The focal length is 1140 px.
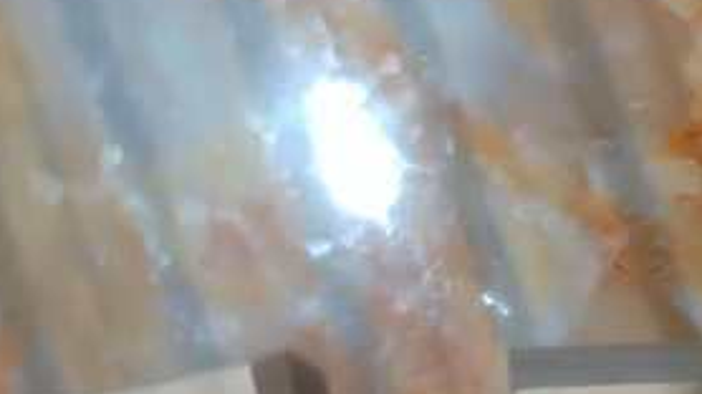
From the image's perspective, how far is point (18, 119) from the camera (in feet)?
1.16

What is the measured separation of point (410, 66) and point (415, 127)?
0.02 metres

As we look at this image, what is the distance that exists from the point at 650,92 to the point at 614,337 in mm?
72

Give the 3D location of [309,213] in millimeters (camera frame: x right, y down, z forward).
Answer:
(-12, 5, 339)

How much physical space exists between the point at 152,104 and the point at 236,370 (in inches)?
3.94

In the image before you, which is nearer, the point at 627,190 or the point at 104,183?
the point at 627,190

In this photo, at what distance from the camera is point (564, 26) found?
1.086 ft

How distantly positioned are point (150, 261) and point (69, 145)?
0.138 ft

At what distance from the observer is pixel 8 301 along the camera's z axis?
0.35 m

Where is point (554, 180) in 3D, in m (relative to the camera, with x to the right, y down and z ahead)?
(0.059, -0.005, 0.329)

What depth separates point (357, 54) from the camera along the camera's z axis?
0.34 m

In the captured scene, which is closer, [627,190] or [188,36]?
[627,190]

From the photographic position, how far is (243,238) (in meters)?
0.34

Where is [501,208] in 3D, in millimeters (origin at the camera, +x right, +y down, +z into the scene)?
(44, 3, 331)

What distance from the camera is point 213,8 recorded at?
1.136 feet

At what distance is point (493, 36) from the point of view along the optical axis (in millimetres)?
334

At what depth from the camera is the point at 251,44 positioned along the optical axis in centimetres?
34.4

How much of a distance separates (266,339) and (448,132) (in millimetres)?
81

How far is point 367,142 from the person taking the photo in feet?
1.11
